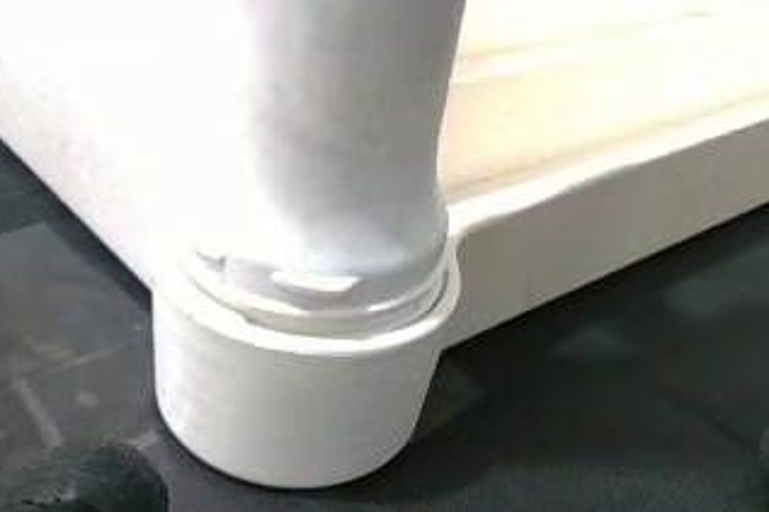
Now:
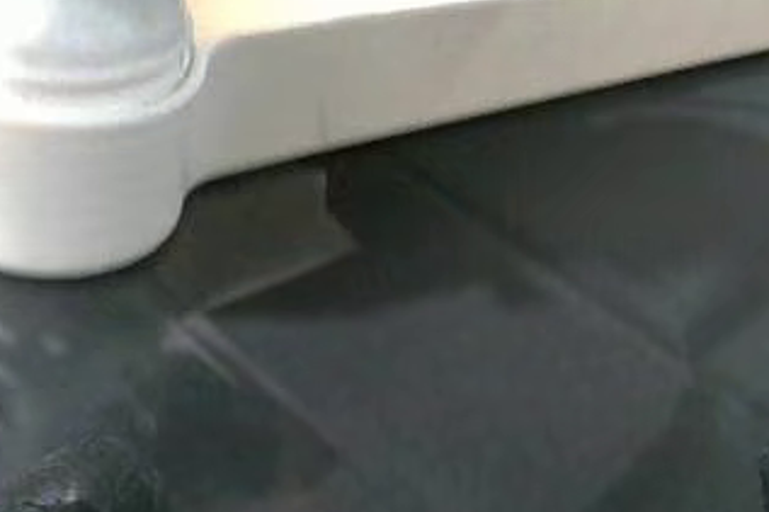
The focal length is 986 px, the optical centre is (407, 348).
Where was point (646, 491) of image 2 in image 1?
out of view
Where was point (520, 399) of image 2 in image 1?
out of view
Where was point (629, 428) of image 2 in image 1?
out of view
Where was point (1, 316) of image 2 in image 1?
hidden
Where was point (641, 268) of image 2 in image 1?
out of view
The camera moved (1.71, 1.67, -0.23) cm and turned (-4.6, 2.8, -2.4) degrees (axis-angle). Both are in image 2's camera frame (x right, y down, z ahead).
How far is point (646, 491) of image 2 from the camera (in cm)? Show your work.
Match in image 1: out of view, so can't triangulate
Depth by eye ≈ 18.9 cm
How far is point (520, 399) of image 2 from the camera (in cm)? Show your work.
Match in image 1: out of view, so can't triangulate
Depth by eye ≈ 19.8 cm
